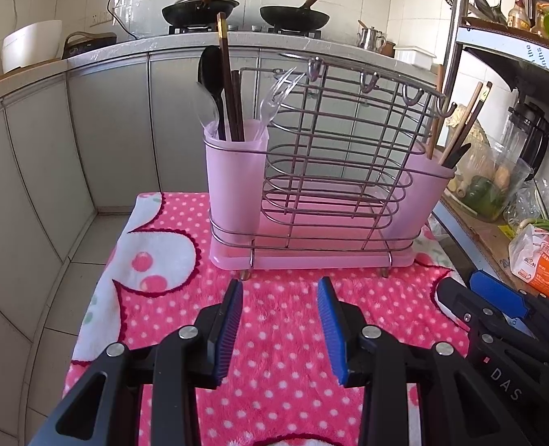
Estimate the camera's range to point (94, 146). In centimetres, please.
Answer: By my estimate, point (94, 146) is 81.8 cm from the camera.
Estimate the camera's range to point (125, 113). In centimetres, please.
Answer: By my estimate, point (125, 113) is 76.3 cm from the camera.
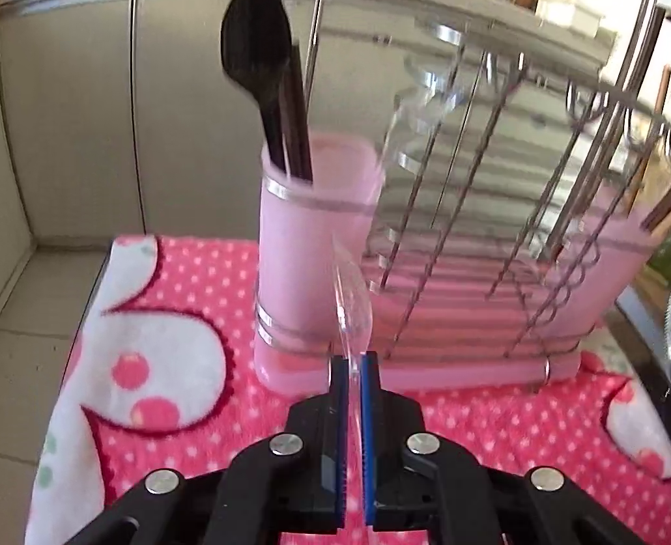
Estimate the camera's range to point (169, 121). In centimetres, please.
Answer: By my estimate, point (169, 121) is 80.4 cm from the camera.
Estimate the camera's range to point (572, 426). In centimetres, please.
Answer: By my estimate, point (572, 426) is 27.6 cm from the camera.
